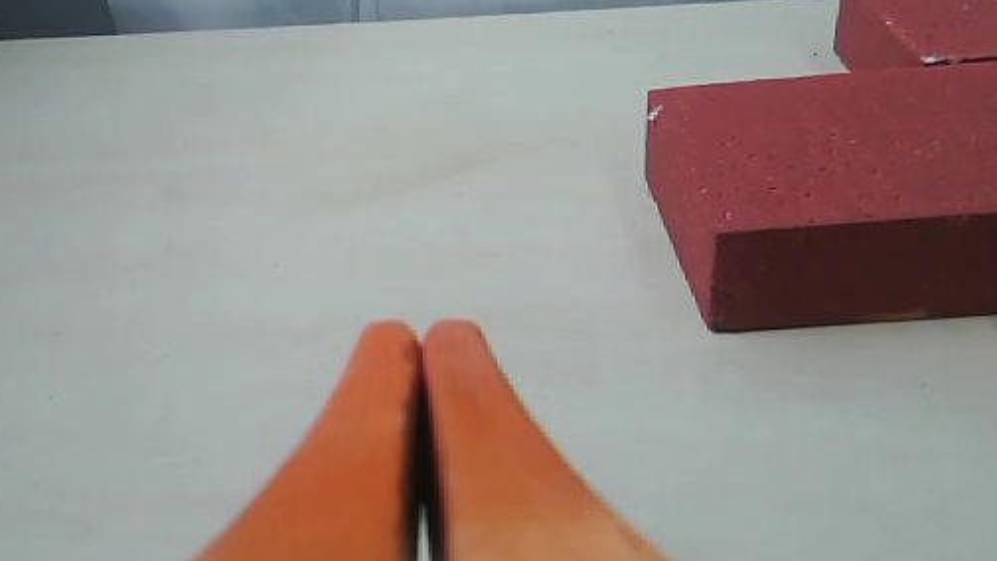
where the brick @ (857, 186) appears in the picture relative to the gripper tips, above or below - Above.
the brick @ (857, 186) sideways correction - 17.2 centimeters to the right.
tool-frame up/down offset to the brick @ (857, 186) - 7.8 centimeters down.
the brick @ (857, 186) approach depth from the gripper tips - 24.9 centimeters.
